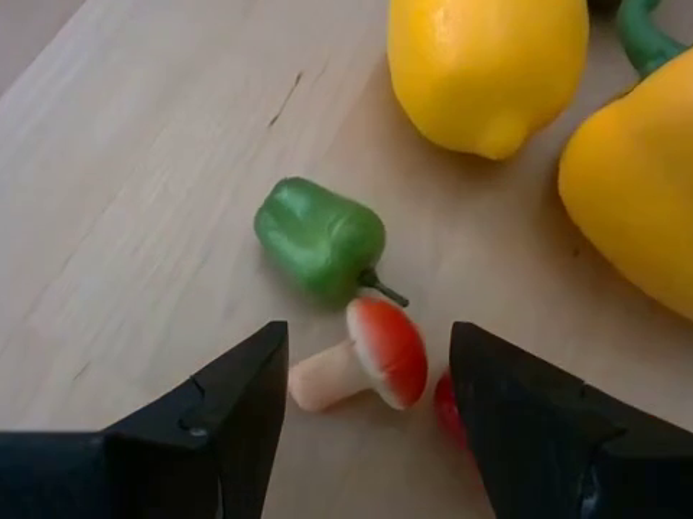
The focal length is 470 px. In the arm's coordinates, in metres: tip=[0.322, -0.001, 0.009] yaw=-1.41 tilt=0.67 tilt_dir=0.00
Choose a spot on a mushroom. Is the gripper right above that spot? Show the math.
Mushroom: pixel (376, 361)
Where the gripper would land: (356, 346)
Gap right in the image ~ 0.005 m
Gap up in the image ~ -0.003 m
Image right, in the arm's axes = (cos(yaw), sin(yaw)) = (cos(-1.41), sin(-1.41)) = (0.160, -0.987)
Image up, in the arm's axes = (-sin(yaw), cos(yaw)) = (0.987, 0.160)
Move = gap right * image right + gap up * image up = 0.005 * (0.160, -0.987) + (-0.003) * (0.987, 0.160) = (-0.002, -0.005) m
New position = tip + move = (0.322, -0.001) + (-0.002, -0.005) = (0.320, -0.006) m
Length of the move = sqrt((-0.002)**2 + (-0.005)**2) = 0.005 m
Lined up (within 0.02 m)? 0.005 < 0.02, so yes
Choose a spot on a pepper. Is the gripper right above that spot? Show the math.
Pepper: pixel (321, 232)
Where the gripper would land: (356, 346)
Gap right in the image ~ -0.008 m
Gap up in the image ~ 0.030 m
Image right, in the arm's axes = (cos(yaw), sin(yaw)) = (cos(-1.41), sin(-1.41)) = (0.160, -0.987)
Image up, in the arm's axes = (-sin(yaw), cos(yaw)) = (0.987, 0.160)
Move = gap right * image right + gap up * image up = -0.008 * (0.160, -0.987) + 0.030 * (0.987, 0.160) = (0.028, 0.013) m
New position = tip + move = (0.322, -0.001) + (0.028, 0.013) = (0.350, 0.012) m
Length of the move = sqrt(0.028**2 + 0.013**2) = 0.031 m
Lined up (within 0.02 m)? 0.031 >= 0.02, so no
